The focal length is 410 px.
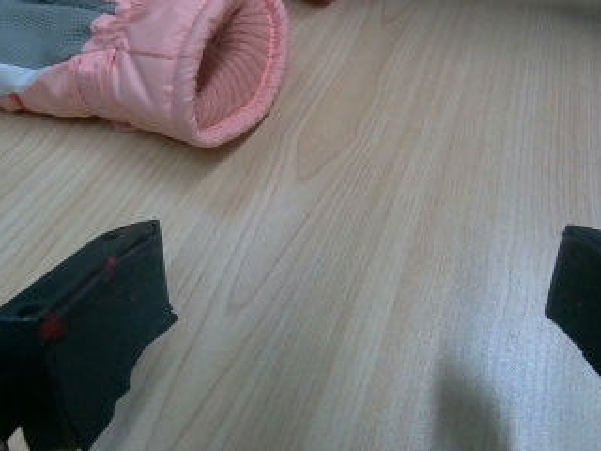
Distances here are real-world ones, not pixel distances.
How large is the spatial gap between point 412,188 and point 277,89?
0.078 metres

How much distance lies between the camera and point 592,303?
0.074m

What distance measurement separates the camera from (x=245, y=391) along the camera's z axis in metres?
0.116

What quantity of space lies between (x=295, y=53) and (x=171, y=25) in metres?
0.088

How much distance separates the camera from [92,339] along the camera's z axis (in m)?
0.072

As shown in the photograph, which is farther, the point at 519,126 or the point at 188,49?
the point at 519,126

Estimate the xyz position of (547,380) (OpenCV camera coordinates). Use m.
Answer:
(0.070, 0.044, 0.111)

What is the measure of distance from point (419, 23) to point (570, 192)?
13.5cm

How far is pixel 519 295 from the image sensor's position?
0.127 meters

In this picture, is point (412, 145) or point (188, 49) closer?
point (188, 49)

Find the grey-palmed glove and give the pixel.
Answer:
(205,77)

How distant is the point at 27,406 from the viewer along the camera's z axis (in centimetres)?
6.4

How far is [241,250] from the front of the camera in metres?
0.144

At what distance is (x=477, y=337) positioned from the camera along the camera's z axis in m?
0.120

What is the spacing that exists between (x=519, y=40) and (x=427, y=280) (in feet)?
0.536

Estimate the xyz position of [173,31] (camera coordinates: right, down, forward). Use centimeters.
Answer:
(-4.4, -6.7, 14.2)

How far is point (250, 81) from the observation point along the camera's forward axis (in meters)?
0.181
